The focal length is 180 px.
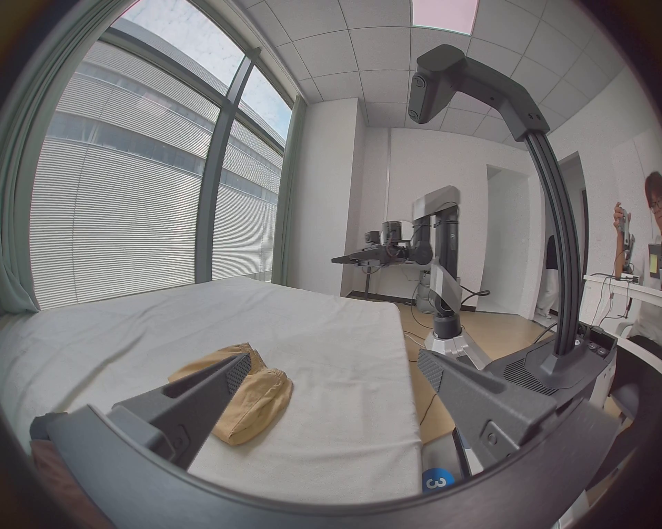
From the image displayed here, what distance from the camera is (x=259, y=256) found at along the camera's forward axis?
201.1cm

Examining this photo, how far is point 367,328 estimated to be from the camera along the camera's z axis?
2.699 feet

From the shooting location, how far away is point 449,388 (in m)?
0.057

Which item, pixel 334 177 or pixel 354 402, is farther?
pixel 334 177

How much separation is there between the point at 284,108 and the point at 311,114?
41.0 cm

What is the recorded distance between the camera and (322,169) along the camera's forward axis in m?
2.148

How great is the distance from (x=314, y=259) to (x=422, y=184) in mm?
2094

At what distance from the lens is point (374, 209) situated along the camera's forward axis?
2750 mm

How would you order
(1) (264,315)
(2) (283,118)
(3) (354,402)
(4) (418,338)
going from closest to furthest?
(3) (354,402) < (1) (264,315) < (4) (418,338) < (2) (283,118)

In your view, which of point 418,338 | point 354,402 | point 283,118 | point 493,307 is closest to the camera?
point 354,402

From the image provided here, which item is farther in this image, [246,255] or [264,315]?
[246,255]

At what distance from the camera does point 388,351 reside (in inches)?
24.83

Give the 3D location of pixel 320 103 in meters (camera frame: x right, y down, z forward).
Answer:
(-0.156, -2.375, 2.075)

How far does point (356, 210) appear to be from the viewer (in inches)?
99.52

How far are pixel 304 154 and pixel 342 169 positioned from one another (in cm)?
57.7

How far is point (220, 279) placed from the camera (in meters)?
1.406

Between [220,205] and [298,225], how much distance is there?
3.414ft

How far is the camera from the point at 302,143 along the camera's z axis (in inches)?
85.42

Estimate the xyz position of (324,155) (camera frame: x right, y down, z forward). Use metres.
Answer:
(-0.085, -1.442, 2.125)

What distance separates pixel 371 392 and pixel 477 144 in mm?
3935

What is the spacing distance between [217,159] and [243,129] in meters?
0.629

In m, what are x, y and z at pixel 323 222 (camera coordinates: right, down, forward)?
(-0.090, -0.530, 2.212)

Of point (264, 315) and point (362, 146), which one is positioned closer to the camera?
point (264, 315)
